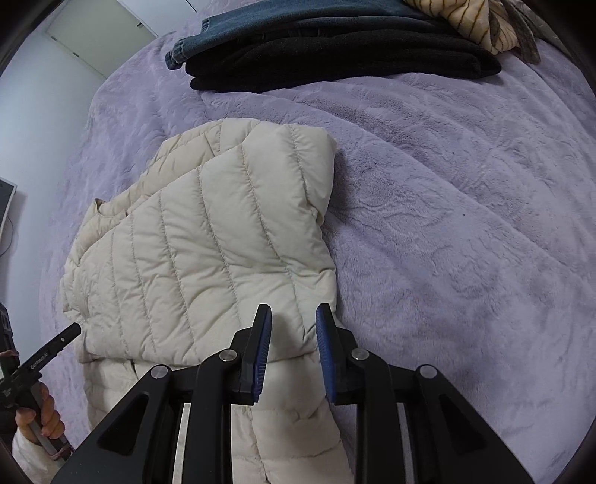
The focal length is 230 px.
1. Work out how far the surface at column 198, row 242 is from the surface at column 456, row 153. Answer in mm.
212 mm
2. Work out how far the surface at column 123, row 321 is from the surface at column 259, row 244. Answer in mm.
151 mm
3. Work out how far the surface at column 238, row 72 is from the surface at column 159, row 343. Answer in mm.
328 mm
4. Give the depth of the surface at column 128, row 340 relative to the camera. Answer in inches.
6.0 in
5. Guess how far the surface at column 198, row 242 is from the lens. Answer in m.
0.152 m
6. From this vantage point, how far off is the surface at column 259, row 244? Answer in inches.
5.6 in
